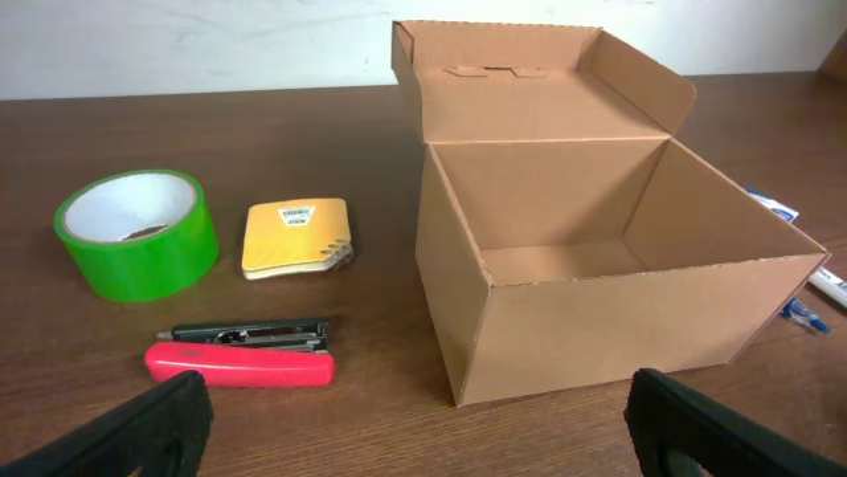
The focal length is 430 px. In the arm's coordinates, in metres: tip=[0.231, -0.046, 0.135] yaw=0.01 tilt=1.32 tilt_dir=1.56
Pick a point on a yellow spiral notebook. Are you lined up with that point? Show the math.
Yellow spiral notebook: pixel (298, 229)
Going straight down, the gripper lands: below the picture
Gap right in the picture ≈ -0.088 m
Gap up in the picture ≈ 0.208 m
Picture right, in the arm's axes = (cos(yaw), sin(yaw)) = (cos(0.01), sin(0.01)) = (1.000, 0.010)
Picture up, in the arm's axes = (-sin(yaw), cos(yaw)) = (-0.010, 1.000)
Move = gap right × picture right + gap up × picture up = -0.088 × (1.000, 0.010) + 0.208 × (-0.010, 1.000) = (-0.090, 0.207) m
Target = tip + move = (0.231, -0.046) + (-0.090, 0.207) = (0.141, 0.161) m
Distance to move = √((-0.090)² + 0.207²) = 0.226 m
Lined up (within 0.02 m)? 0.226 ≥ 0.02, so no
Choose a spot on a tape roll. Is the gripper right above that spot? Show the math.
Tape roll: pixel (134, 225)
Going straight down, the gripper lands: below the picture
Gap right in the picture ≈ -0.218 m
Gap up in the picture ≈ 0.210 m
Picture right, in the arm's axes = (cos(yaw), sin(yaw)) = (cos(0.01), sin(0.01)) = (1.000, 0.010)
Picture up, in the arm's axes = (-sin(yaw), cos(yaw)) = (-0.010, 1.000)
Move = gap right × picture right + gap up × picture up = -0.218 × (1.000, 0.010) + 0.210 × (-0.010, 1.000) = (-0.220, 0.208) m
Target = tip + move = (0.231, -0.046) + (-0.220, 0.208) = (0.011, 0.162) m
Distance to move = √((-0.220)² + 0.208²) = 0.303 m
Lined up (within 0.02 m)? 0.303 ≥ 0.02, so no
